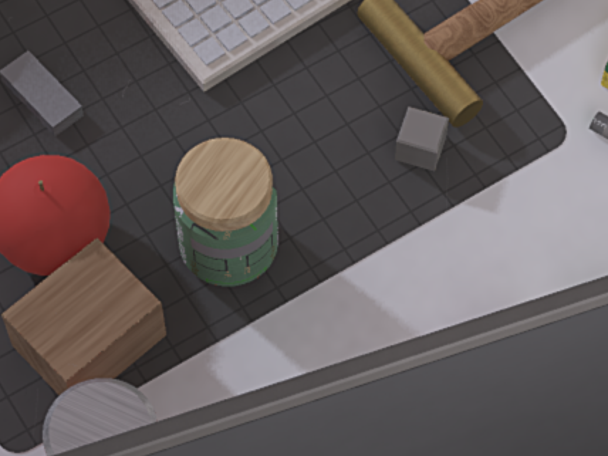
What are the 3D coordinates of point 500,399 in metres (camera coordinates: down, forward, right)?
(0.070, 0.787, 0.080)

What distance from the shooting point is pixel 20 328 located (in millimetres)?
1225

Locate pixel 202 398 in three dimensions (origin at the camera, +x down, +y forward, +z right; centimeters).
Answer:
(11.0, 126.1, -6.5)

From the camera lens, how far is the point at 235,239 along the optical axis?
1.226 metres

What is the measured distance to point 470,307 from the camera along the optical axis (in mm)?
1289

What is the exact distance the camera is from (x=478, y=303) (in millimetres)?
1290

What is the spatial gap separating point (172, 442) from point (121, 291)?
53.7 cm

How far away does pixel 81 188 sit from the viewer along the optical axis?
125.3 cm

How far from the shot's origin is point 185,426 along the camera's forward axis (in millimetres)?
701

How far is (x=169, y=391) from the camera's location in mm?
1263

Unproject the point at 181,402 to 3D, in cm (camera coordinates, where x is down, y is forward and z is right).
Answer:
(11.2, 126.0, -7.9)

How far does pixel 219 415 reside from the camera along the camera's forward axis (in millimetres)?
703

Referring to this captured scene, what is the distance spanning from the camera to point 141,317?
1.228m
